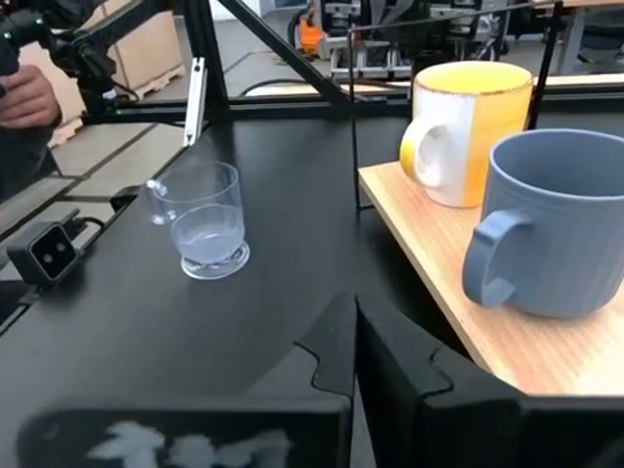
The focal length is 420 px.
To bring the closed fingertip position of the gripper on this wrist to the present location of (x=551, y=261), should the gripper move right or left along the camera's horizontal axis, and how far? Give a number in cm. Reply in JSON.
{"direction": "right", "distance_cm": 11.7}

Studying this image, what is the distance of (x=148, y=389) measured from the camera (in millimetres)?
296

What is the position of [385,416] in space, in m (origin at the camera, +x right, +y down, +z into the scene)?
(0.013, 0.033, 0.074)

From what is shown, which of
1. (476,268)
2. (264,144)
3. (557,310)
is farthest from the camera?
(264,144)

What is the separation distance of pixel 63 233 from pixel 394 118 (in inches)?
19.04

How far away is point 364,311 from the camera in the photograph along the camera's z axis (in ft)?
0.294

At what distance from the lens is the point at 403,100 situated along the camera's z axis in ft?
2.236

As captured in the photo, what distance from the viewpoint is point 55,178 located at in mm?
2609

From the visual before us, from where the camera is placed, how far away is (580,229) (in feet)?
0.670

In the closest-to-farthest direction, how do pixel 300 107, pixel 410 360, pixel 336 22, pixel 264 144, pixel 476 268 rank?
pixel 410 360
pixel 476 268
pixel 336 22
pixel 264 144
pixel 300 107

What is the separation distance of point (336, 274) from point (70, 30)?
0.641m

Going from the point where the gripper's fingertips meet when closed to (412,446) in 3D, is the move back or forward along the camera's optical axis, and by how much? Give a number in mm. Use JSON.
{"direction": "back", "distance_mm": 48}

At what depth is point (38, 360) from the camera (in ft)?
1.071

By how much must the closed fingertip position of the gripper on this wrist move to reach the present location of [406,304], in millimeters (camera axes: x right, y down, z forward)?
(65, 38, 227)

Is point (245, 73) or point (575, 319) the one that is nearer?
point (575, 319)

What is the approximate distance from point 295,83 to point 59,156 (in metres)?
2.732

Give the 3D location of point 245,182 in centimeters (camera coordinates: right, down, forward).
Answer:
(-8.5, -6.6, 53.3)

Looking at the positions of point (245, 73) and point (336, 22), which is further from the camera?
point (245, 73)

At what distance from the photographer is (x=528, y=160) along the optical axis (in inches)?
10.32

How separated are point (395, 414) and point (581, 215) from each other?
180mm

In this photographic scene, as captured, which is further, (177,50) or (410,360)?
(177,50)

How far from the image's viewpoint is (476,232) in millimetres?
206

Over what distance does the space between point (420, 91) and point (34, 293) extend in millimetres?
392

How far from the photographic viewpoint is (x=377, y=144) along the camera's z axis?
0.587m

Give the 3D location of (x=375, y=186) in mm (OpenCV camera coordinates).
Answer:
(61, -46, 405)

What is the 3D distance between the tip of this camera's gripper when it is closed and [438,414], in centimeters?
5.8

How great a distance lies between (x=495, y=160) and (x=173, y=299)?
28.2 cm
